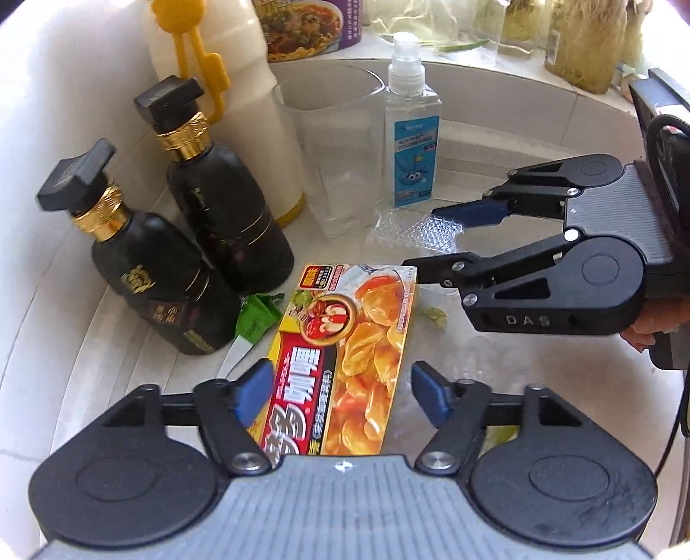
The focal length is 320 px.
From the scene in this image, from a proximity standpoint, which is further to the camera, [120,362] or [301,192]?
[301,192]

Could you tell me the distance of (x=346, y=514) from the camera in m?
0.045

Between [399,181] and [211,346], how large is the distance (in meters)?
0.163

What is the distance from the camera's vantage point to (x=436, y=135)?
0.180m

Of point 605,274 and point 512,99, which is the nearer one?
point 605,274

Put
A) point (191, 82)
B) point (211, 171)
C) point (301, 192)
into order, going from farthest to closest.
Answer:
point (301, 192), point (211, 171), point (191, 82)

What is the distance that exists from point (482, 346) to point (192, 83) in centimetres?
19.5

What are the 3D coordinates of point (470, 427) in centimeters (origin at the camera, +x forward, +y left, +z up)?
(7.1, -3.3, -3.5)

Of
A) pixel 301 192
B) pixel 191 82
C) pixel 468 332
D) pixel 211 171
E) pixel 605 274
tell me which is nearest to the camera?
pixel 605 274

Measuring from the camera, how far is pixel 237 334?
0.187m

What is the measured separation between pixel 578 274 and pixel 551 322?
0.020 m

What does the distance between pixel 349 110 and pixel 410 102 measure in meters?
0.037

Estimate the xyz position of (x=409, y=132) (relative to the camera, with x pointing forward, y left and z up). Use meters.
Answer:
(0.175, -0.041, 0.095)

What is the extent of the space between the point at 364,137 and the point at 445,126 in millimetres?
72

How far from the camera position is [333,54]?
0.588 feet

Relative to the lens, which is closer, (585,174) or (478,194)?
(585,174)

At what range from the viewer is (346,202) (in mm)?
209

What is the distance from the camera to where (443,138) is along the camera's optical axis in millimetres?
205

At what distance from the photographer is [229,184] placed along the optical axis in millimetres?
144

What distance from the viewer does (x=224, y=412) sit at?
0.254 ft

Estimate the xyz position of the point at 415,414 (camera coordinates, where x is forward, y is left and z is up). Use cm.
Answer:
(15.1, -3.8, -6.4)

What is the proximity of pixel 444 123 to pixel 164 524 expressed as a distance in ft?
0.817

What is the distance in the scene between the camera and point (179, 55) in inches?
4.18
